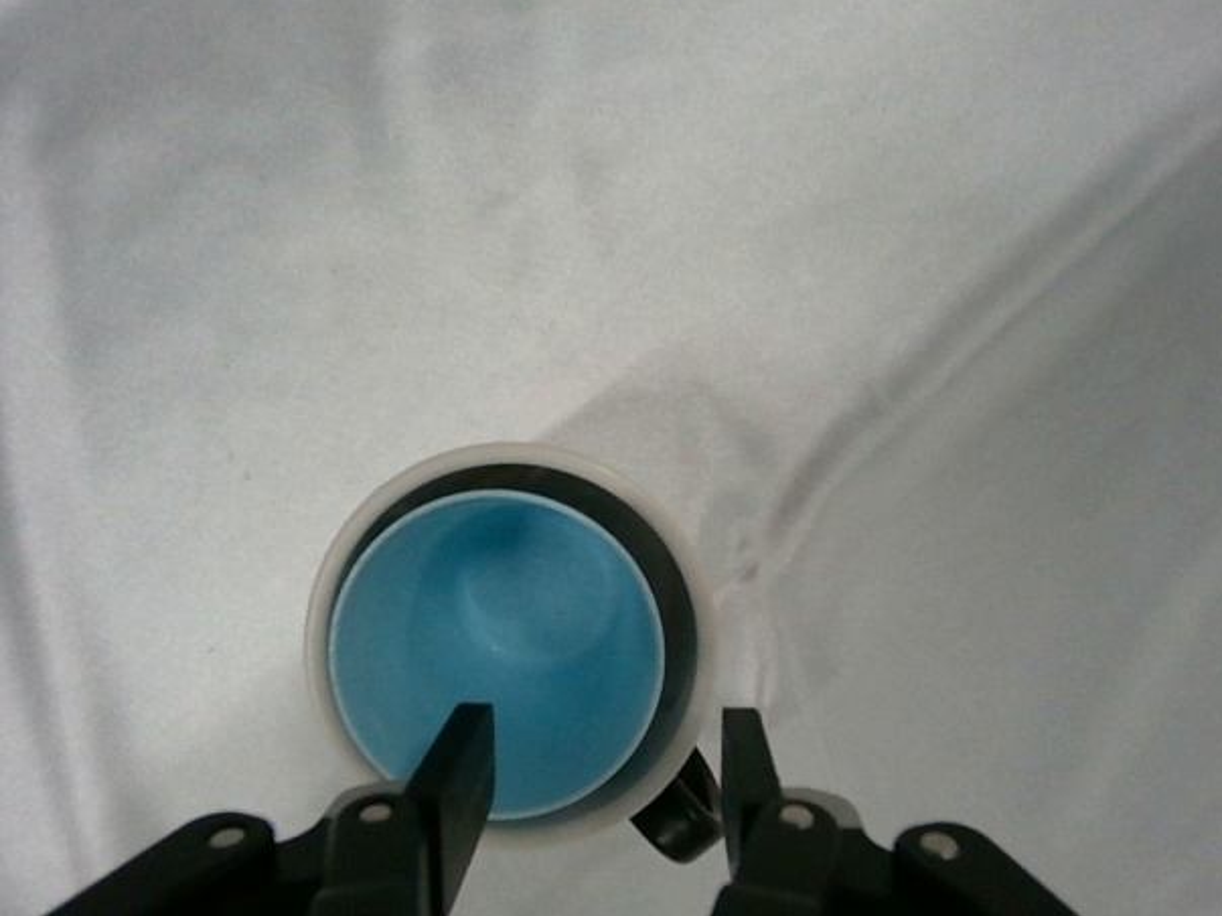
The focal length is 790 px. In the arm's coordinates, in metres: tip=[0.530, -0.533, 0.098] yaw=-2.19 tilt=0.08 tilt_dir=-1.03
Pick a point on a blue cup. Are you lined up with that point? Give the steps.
Blue cup: at (495, 627)
Where the gripper would land: (608, 738)
Offset right in the image ≈ -0.036 m
Offset up in the image ≈ 0.013 m
Image right, in the arm's axes = (cos(yaw), sin(yaw)) = (cos(-2.19), sin(-2.19)) = (-0.580, -0.814)
Image up, in the arm's axes = (-sin(yaw), cos(yaw)) = (0.814, -0.580)
Move = offset right × image right + offset up × image up = -0.036 × (-0.580, -0.814) + 0.013 × (0.814, -0.580) = (0.031, 0.022) m
New position = tip + move = (0.530, -0.533) + (0.031, 0.022) = (0.561, -0.511) m
Distance to move = √(0.031² + 0.022²) = 0.038 m
Lined up (within 0.02 m)? 0.038 ≥ 0.02, so no
